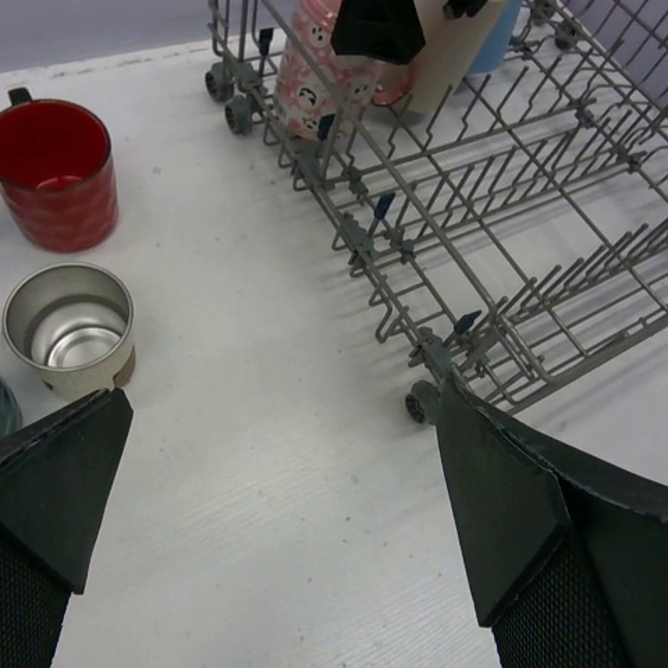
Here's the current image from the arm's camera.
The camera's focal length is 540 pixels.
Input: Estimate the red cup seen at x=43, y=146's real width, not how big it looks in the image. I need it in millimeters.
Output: Around 87mm
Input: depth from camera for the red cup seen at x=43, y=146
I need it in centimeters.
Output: Around 43.4cm
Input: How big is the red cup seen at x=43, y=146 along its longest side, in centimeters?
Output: Around 13.0cm
